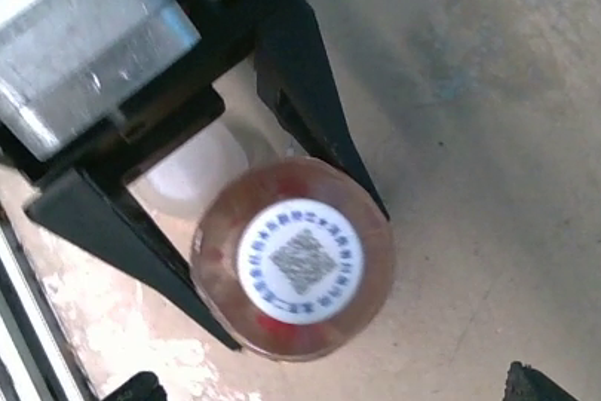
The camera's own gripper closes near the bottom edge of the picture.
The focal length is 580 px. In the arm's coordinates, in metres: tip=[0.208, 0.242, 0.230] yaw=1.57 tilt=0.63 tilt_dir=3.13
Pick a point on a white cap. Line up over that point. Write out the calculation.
White cap: pixel (301, 257)
Spot straight below the gripper: (336, 322)
Error right in the picture ≈ -0.009 m
Error up in the picture ≈ 0.026 m
Picture right, in the arm's axes = (cos(yaw), sin(yaw)) = (cos(1.57), sin(1.57)) = (0.001, 1.000)
Picture up, in the arm's axes = (-sin(yaw), cos(yaw)) = (-1.000, 0.001)
Move = error right × picture right + error up × picture up = -0.009 × (0.001, 1.000) + 0.026 × (-1.000, 0.001) = (-0.026, -0.009) m
Goal = tip + move = (0.208, 0.242) + (-0.026, -0.009) = (0.182, 0.233) m
Length of the move = √((-0.026)² + (-0.009)²) = 0.028 m
Lined up before the move (within 0.02 m)? 0.028 ≥ 0.02, so no
